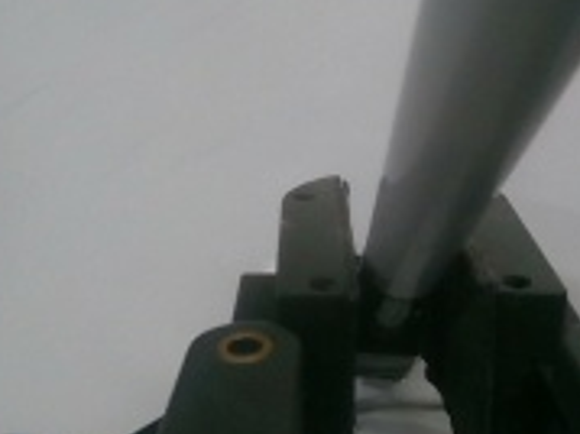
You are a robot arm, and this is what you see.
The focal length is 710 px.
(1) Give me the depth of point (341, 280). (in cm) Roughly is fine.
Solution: Roughly 8 centimetres
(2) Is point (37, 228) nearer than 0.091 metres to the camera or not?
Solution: Nope
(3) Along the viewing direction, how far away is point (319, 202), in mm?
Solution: Roughly 100 millimetres
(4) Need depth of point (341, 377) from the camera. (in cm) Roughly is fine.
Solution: Roughly 8 centimetres
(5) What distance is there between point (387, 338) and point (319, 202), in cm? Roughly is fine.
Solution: Roughly 2 centimetres
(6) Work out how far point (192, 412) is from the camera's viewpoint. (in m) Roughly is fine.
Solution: Roughly 0.06 metres
